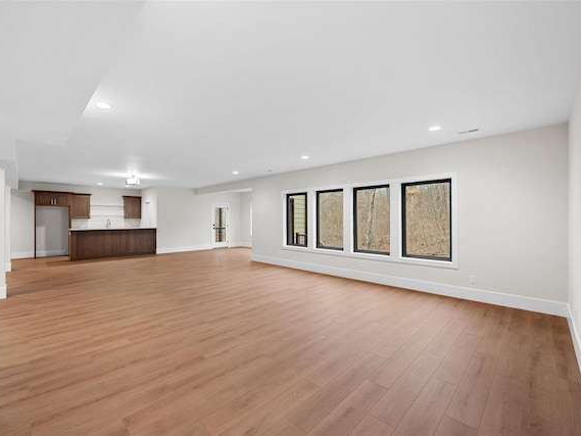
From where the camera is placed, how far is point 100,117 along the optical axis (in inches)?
126

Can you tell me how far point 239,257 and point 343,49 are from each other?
775cm

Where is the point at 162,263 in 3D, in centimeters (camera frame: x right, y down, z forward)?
(-372, 133, 790)

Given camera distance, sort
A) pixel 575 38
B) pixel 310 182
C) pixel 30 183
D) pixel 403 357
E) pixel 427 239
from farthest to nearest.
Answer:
1. pixel 30 183
2. pixel 310 182
3. pixel 427 239
4. pixel 403 357
5. pixel 575 38

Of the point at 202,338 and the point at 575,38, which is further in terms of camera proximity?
the point at 202,338

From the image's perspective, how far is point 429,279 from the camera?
4.86m

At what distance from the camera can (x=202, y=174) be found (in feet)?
24.4

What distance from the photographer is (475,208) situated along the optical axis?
4379mm

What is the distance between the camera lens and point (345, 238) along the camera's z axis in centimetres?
609

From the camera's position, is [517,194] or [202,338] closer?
[202,338]

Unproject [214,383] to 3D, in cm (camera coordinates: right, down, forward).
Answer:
(-60, 131, 217)

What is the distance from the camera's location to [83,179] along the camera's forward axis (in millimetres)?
8213

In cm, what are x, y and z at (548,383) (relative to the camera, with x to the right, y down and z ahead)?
(202, 130, 226)

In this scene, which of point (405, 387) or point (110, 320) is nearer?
point (405, 387)

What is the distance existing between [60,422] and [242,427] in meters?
1.17

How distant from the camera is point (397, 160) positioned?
17.2 feet

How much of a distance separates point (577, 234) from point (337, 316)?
8.64 feet

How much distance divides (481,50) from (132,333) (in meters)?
4.18

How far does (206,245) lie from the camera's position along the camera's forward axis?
11.4m

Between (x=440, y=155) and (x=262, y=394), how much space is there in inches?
176

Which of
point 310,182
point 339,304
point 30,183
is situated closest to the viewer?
point 339,304

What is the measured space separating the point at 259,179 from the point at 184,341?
5759mm

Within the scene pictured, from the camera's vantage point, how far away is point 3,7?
1.28 metres
